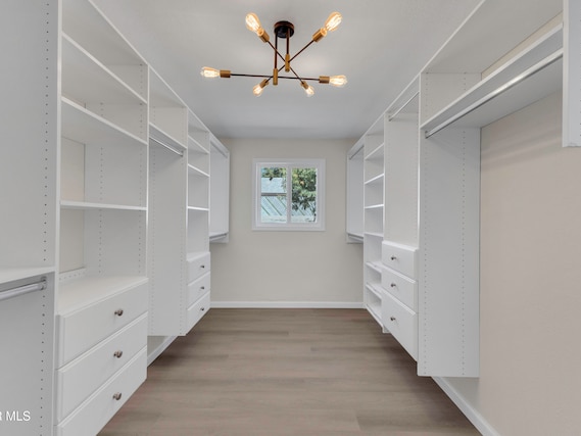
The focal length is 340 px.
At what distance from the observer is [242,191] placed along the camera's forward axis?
475 centimetres

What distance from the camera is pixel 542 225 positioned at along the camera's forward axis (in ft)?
5.12

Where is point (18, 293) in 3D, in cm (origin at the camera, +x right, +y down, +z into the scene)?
(-83, 23, 103)

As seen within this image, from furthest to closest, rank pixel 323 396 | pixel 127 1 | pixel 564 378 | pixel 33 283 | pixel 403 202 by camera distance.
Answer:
1. pixel 403 202
2. pixel 323 396
3. pixel 127 1
4. pixel 564 378
5. pixel 33 283

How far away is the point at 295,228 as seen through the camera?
477 cm

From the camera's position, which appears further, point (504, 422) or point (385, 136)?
point (385, 136)

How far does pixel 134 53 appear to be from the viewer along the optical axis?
1840 mm

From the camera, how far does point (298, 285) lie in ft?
15.6

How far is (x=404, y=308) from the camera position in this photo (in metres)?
2.29

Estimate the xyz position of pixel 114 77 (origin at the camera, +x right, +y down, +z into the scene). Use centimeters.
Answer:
(-83, -66, 158)

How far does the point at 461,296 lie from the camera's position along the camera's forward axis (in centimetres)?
208

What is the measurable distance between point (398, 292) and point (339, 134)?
8.61 feet

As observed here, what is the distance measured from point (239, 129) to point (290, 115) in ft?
2.79

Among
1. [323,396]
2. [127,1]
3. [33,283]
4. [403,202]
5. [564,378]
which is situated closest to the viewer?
[33,283]

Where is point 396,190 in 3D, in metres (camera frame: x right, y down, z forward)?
(0.89, -0.23, 2.87)

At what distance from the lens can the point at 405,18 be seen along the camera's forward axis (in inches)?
75.4

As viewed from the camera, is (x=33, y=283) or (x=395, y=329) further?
(x=395, y=329)

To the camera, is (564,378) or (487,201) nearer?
(564,378)

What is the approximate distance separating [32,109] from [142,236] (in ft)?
3.06

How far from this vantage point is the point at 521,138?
171cm

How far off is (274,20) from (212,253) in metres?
3.37

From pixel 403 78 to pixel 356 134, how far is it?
1.78 meters

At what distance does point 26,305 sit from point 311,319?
3440mm
